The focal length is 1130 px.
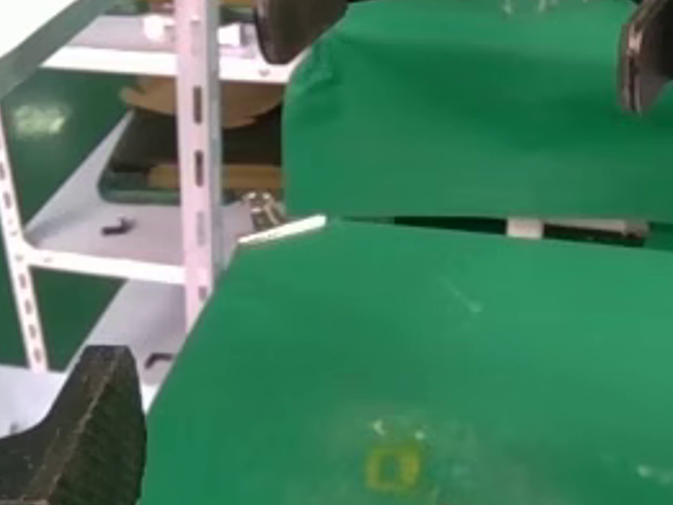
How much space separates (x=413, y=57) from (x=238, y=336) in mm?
681

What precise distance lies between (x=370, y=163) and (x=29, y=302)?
26.98 inches

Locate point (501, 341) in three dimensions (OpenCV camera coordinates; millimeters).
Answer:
(119, 64, 792)

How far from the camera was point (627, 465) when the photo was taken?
68.1 cm

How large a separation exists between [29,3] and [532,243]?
48.7cm

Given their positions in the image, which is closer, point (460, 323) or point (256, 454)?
point (256, 454)

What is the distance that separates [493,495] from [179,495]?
185 millimetres

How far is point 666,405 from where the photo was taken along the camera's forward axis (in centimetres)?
73.1

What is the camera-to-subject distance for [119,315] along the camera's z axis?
2022 millimetres

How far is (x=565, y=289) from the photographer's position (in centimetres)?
85.0

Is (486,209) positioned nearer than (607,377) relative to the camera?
No

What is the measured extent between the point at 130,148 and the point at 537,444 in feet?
4.89

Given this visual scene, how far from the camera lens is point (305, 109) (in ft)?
4.75

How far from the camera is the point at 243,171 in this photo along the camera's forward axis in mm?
1795

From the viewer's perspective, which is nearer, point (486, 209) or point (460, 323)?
point (460, 323)

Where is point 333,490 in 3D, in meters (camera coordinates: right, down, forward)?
(0.000, 0.142, 0.661)

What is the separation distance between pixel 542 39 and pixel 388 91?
0.662 feet

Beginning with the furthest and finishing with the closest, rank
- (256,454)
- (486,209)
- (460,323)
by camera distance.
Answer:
(486,209)
(460,323)
(256,454)

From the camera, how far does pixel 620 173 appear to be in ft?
4.66

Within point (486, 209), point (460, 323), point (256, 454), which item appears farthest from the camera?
point (486, 209)

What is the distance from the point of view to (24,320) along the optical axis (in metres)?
1.87

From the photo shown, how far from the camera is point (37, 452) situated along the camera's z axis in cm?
13.1

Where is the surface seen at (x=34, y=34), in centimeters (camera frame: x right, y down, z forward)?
(-13.5, -9.8, 52.3)
